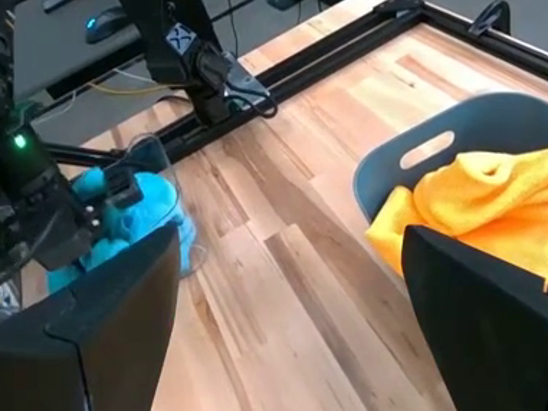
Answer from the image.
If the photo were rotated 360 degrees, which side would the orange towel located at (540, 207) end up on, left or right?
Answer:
right
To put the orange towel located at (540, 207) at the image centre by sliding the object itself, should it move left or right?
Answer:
left
